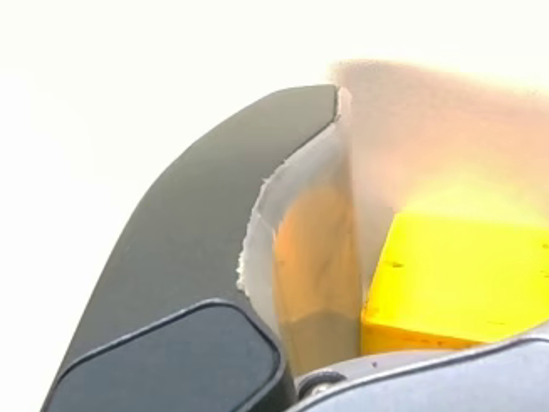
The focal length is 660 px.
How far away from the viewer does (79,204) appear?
0.207m

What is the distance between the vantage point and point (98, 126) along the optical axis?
18.7 cm

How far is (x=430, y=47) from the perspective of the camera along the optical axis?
13.8 cm

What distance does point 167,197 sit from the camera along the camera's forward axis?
91mm

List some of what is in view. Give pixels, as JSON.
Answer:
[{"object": "yellow cube", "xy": [462, 285]}]

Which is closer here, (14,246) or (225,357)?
(225,357)

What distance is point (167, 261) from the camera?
0.082 meters

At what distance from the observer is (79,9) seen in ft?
0.547

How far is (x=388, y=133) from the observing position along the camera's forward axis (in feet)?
0.504

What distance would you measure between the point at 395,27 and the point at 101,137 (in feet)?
0.300

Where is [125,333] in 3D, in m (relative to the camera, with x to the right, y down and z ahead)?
(-0.016, 0.014, 0.075)

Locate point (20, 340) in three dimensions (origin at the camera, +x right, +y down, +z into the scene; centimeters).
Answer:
(-9.5, 5.0, 26.3)

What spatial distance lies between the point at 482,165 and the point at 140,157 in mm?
94

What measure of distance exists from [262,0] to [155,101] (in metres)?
0.044

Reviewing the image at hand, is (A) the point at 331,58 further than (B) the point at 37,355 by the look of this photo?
No

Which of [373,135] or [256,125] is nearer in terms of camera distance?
[256,125]

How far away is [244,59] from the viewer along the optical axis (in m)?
0.157
